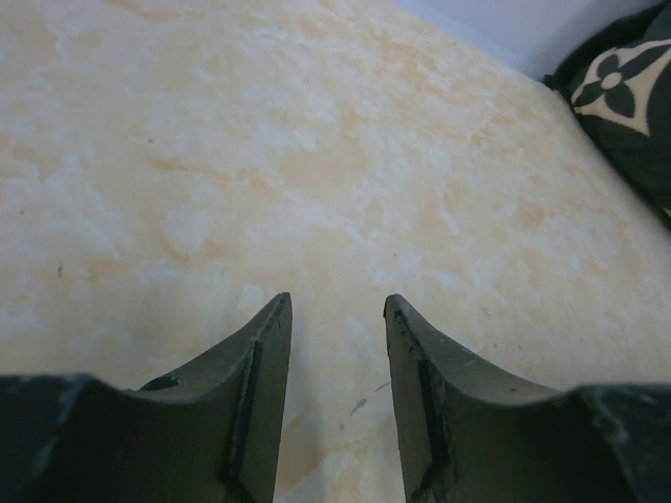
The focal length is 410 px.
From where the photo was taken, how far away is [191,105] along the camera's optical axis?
264 mm

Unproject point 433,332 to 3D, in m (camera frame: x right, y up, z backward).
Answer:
(0.024, -0.021, -0.107)

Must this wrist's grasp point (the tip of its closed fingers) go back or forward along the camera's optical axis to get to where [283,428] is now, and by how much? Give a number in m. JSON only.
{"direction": "forward", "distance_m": 0.049}

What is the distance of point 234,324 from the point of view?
211 millimetres

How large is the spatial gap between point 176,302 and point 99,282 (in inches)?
1.41

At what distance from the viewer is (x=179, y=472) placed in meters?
0.056

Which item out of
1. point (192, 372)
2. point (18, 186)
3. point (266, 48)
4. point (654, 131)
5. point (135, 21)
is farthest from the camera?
point (654, 131)

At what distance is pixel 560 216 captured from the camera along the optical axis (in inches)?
16.25

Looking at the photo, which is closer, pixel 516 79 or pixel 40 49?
pixel 40 49

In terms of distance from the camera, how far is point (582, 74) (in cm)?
53.4

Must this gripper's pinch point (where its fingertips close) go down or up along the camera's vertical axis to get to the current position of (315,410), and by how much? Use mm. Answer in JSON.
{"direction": "down", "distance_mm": 62}

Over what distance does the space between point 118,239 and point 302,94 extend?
0.182 metres

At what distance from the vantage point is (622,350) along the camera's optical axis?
0.356 meters

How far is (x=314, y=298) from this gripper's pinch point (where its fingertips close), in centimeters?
9.2

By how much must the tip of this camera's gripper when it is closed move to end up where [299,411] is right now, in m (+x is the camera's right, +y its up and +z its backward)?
(-0.022, -0.061, -0.056)

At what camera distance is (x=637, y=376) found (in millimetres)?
348

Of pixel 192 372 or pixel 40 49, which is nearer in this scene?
pixel 192 372

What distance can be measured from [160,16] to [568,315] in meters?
0.393

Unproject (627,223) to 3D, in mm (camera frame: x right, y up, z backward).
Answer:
(337, 33, -476)

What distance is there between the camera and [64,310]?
17.9 cm

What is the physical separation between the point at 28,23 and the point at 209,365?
10.58 inches

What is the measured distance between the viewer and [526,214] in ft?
1.262

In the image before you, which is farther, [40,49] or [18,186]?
[40,49]

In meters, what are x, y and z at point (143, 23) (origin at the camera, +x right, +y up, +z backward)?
(-0.136, 0.157, -0.278)

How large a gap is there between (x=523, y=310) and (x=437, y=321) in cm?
9.1

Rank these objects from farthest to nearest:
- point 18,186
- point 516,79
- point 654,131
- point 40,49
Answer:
point 516,79 > point 654,131 > point 40,49 > point 18,186

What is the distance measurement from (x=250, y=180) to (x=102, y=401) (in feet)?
0.754
